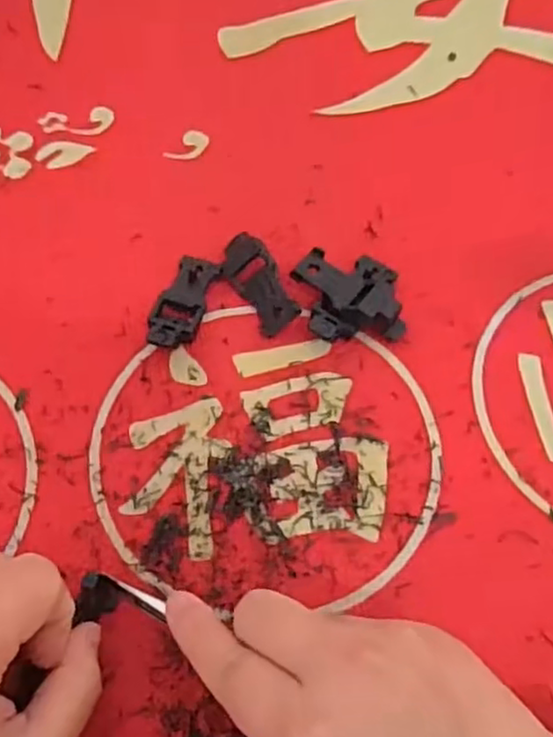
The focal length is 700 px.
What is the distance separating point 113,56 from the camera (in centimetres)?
41.1

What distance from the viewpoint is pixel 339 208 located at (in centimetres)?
35.8

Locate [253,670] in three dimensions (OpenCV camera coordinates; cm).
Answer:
(-0.7, 9.0, 20.1)

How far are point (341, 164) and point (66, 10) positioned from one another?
20.5 cm

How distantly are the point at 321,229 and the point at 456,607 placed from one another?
188 millimetres

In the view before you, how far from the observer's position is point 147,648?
0.807ft

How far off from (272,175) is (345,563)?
0.675ft

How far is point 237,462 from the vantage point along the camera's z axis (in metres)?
0.284

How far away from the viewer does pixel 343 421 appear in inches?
11.66

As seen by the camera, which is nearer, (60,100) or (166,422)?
(166,422)

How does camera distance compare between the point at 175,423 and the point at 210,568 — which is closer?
the point at 210,568

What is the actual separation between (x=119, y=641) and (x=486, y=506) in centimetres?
15.2

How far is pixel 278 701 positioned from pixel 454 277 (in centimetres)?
21.8

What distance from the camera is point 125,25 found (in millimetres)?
425

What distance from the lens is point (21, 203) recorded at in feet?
1.163

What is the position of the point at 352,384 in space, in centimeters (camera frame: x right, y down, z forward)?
(3.2, 0.8, 30.6)

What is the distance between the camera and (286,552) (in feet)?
0.870

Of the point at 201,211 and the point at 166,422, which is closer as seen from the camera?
the point at 166,422

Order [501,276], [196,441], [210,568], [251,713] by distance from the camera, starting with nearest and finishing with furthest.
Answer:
[251,713] < [210,568] < [196,441] < [501,276]

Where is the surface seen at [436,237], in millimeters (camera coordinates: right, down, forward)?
(77, -63, 349)

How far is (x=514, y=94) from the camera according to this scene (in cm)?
40.6

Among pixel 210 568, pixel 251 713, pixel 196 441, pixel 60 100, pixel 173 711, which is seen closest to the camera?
pixel 251 713

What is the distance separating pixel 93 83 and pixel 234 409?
222 millimetres
